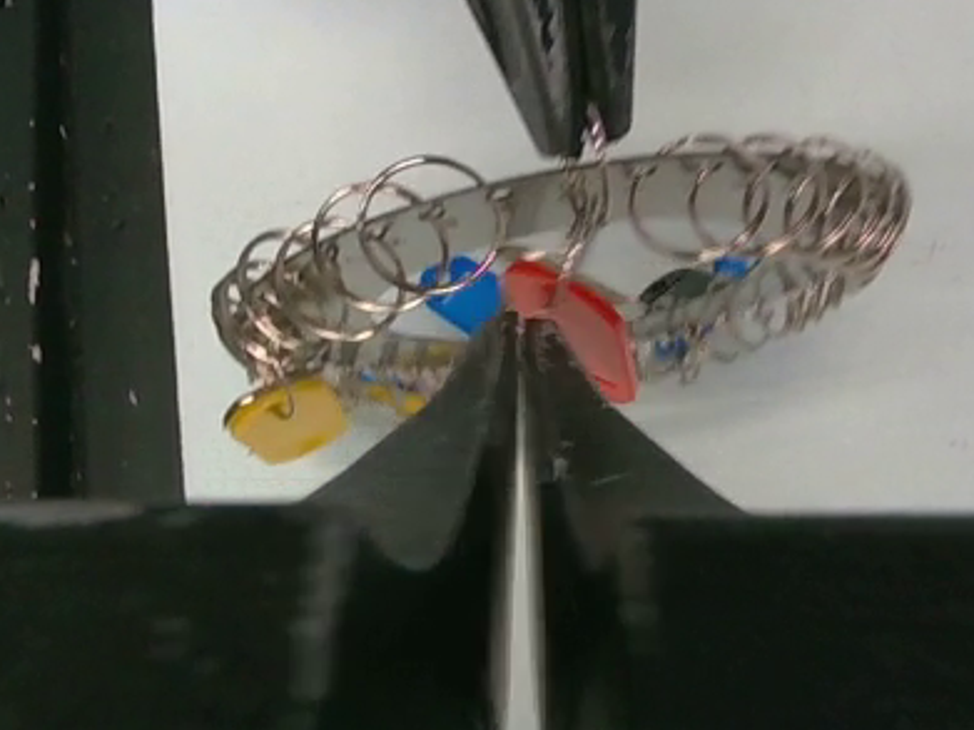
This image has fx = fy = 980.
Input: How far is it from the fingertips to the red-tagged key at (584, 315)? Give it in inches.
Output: Measured at the fingertips, my distance to the red-tagged key at (584, 315) is 0.6 inches.
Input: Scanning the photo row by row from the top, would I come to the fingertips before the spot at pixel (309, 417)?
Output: Yes.
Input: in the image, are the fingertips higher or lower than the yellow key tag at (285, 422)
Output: The fingertips are higher in the image.
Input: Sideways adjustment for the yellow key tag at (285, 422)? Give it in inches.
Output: Taken left-right from the claw, the yellow key tag at (285, 422) is located 2.0 inches left.
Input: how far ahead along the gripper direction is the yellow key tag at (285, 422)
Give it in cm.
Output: The approach depth from the fingertips to the yellow key tag at (285, 422) is about 1.8 centimeters.
